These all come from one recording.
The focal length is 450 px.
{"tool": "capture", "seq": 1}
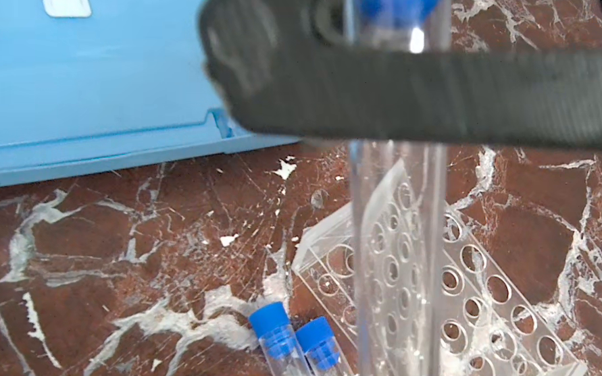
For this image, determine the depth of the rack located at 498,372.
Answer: 217 mm
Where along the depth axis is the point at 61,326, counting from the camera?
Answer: 199 mm
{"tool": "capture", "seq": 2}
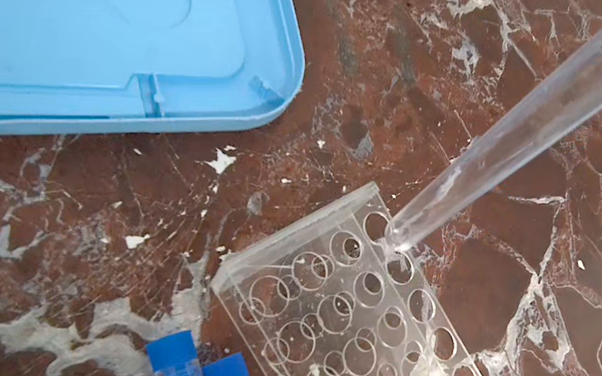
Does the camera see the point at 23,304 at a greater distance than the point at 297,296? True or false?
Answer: false
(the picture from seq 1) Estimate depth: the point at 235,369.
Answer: 200 mm
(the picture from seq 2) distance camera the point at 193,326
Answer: 193 mm
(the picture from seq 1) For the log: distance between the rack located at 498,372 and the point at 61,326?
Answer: 201 mm
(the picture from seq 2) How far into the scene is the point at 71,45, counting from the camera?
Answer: 216 mm
